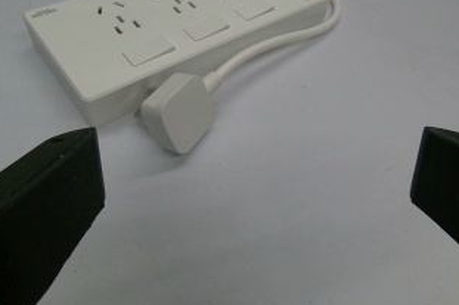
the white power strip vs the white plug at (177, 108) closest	The white plug
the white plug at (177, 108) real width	4cm
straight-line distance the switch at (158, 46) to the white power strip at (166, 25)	2cm
